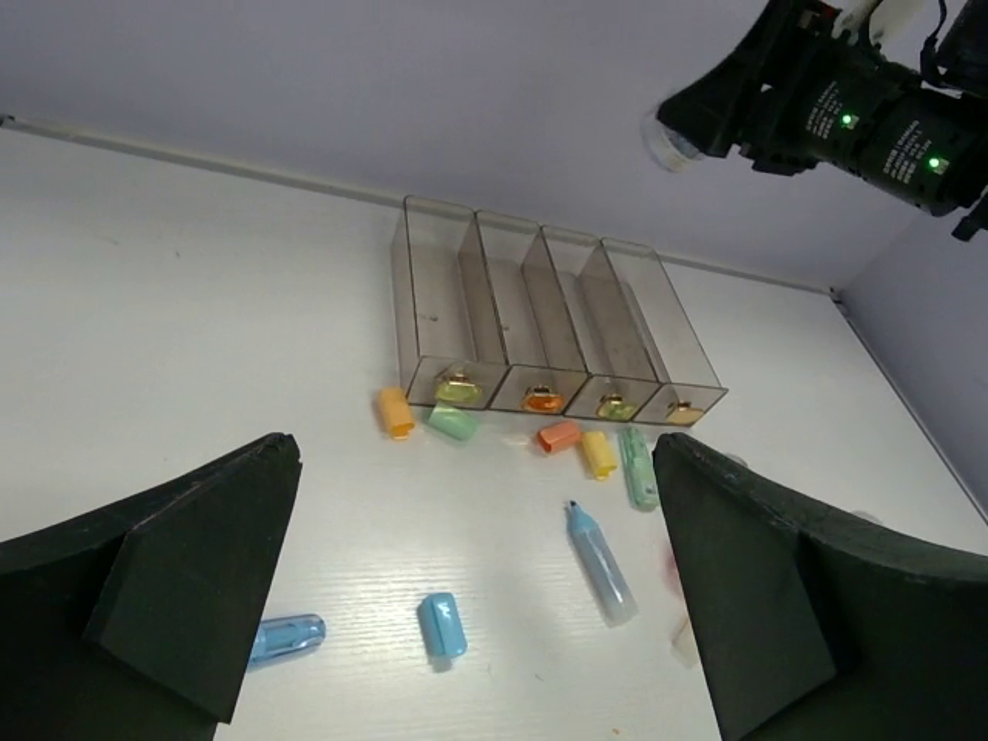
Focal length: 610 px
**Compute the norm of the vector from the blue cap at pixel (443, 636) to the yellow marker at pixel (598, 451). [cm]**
22.6

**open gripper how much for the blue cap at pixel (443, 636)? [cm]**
2.7

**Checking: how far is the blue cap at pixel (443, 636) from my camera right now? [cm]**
40.1

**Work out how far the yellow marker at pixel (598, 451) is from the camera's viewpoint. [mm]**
555

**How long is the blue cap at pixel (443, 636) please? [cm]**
4.2

